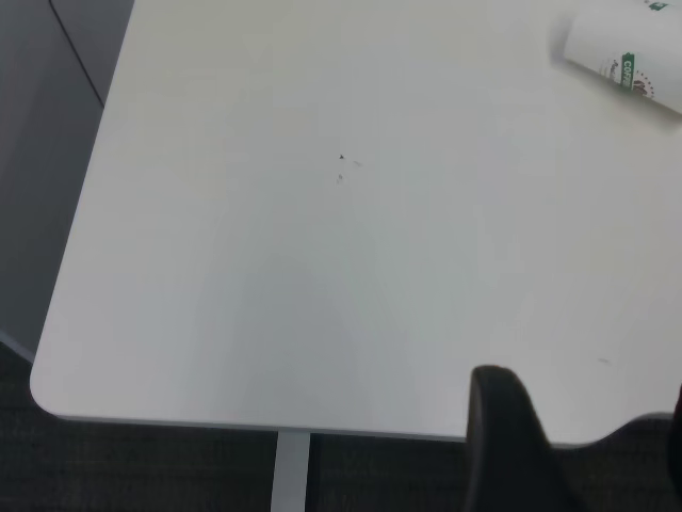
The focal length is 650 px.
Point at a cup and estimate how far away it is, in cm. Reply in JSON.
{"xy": [629, 54], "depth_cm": 56.2}
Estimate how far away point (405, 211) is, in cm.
54.9
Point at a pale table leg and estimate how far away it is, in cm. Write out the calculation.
Location: (290, 475)
Endpoints: (274, 470), (306, 473)
Size in pixels = √((306 - 274)² + (473 - 470)²) = 32 px
Actual size ≈ 6.4 cm
Depth = focal length · actual size / size in pixels = 650 · 6.4 / 32 = 130.0 cm
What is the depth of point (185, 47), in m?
0.64
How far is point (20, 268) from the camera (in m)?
1.10
